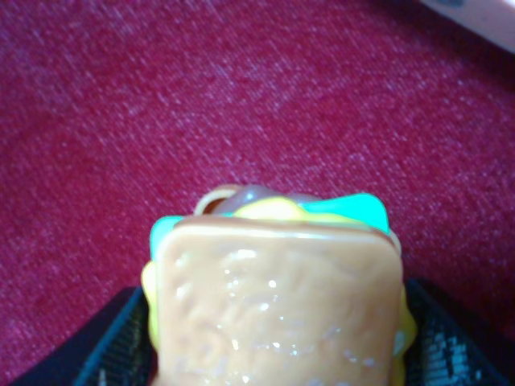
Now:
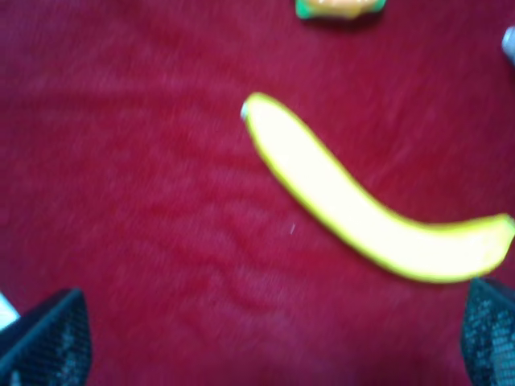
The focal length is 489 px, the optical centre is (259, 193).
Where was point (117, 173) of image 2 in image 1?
out of view
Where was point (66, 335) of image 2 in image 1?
on the gripper
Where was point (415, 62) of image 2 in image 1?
out of view
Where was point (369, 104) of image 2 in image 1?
out of view
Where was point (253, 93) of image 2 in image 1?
out of view
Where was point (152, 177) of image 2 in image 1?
out of view
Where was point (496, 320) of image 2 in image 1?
on the gripper
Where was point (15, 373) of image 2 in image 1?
on the gripper
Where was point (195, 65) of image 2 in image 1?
out of view
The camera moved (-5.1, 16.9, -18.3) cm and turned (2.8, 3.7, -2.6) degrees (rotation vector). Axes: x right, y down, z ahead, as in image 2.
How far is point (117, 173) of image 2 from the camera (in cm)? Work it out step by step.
Same point in image 1: out of view, so can't triangulate
Depth by eye: about 33.2 cm
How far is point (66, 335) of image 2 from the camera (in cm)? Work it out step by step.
Same point in image 1: it moves with the camera, so can't triangulate
Depth by eye: about 9.4 cm
